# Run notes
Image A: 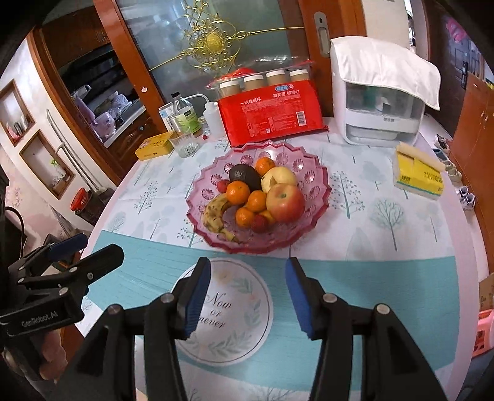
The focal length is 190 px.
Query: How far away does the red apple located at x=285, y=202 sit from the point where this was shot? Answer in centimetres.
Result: About 30.1cm.
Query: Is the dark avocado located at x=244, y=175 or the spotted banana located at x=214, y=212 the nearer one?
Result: The spotted banana.
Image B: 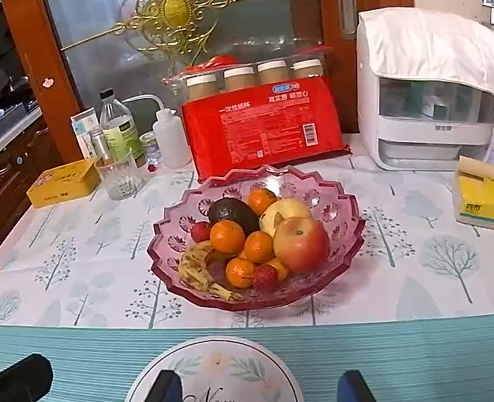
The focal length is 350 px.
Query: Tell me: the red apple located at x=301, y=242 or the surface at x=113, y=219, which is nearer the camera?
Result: The red apple located at x=301, y=242.
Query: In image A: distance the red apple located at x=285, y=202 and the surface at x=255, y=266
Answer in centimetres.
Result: About 12.6cm.
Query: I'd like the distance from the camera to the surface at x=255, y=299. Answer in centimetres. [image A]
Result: About 29.4cm.
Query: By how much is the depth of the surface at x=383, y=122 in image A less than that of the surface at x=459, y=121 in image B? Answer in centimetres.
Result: 19.8cm.
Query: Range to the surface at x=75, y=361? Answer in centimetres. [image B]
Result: About 39.1cm.
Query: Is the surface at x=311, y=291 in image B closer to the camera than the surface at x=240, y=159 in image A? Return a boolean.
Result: True
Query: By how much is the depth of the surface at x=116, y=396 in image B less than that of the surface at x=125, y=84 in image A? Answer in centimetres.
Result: 115.9cm.
